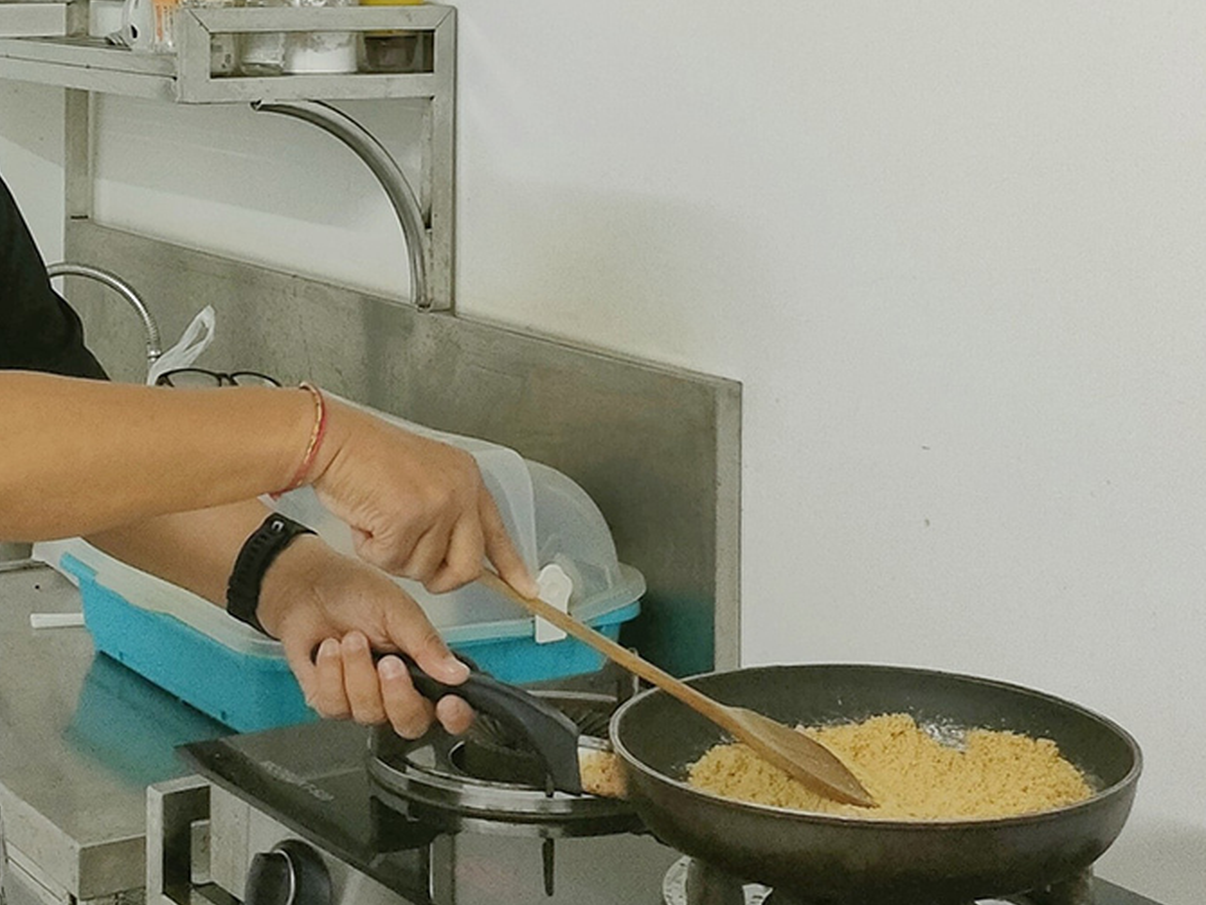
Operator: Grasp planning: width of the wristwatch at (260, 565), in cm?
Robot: 2.3
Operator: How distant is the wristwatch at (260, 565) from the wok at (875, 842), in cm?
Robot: 55.9
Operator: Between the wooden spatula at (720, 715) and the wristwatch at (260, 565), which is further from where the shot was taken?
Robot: wristwatch
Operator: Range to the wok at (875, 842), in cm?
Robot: 156.4
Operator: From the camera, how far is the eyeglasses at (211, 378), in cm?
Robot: 278.5
